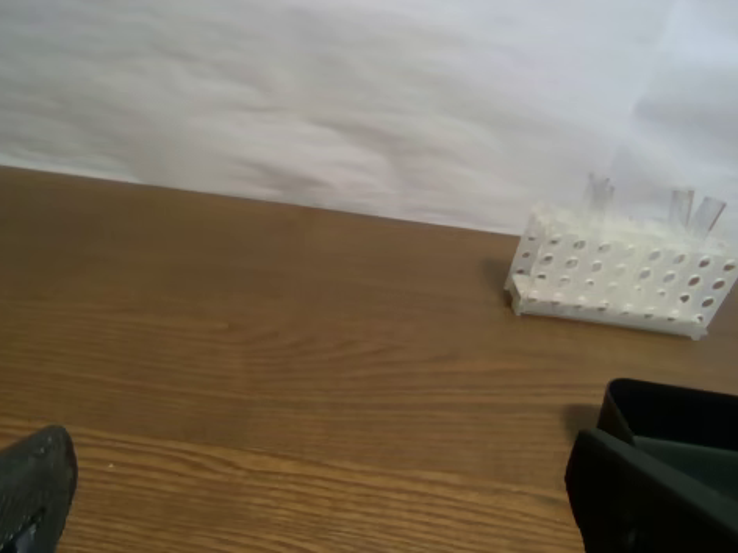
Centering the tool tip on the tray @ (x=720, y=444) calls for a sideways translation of two hundred sixty-eight millimetres to the right.
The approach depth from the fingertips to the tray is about two hundred six millimetres.
